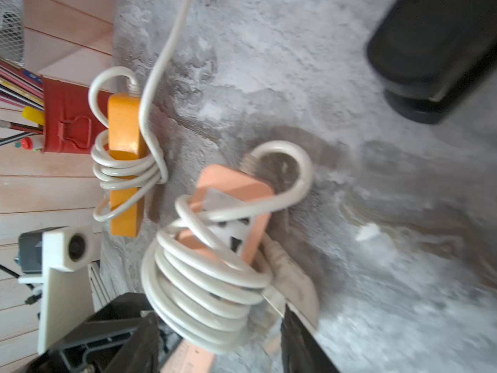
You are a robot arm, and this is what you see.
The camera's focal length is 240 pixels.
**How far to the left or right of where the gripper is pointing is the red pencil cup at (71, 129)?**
left 19.8 cm

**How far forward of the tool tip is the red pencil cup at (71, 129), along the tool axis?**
24.5 cm

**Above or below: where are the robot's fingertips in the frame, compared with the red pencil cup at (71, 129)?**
below

